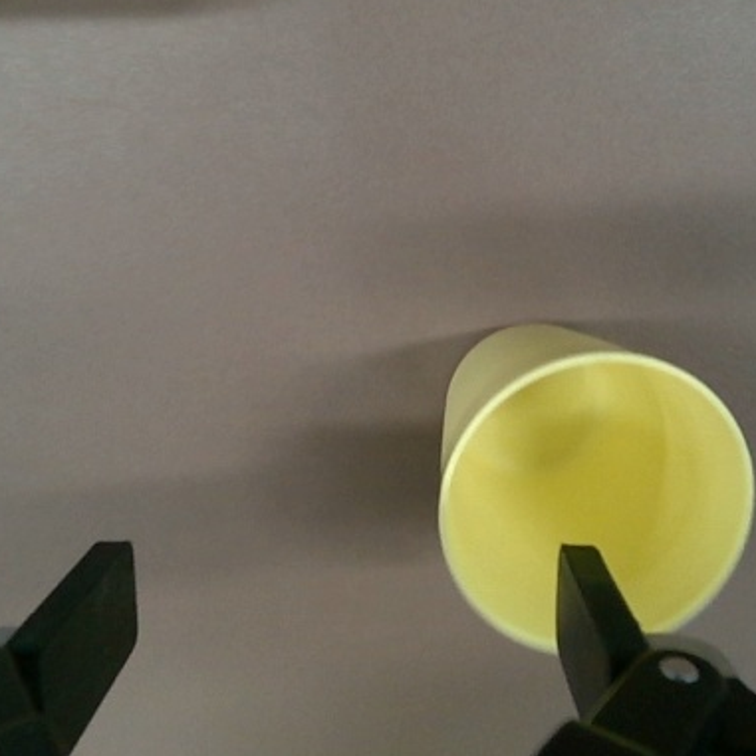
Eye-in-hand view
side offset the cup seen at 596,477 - 7.6 centimeters to the right
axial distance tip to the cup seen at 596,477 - 8.7 centimeters
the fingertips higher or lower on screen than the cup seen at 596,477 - lower
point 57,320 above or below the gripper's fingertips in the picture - above
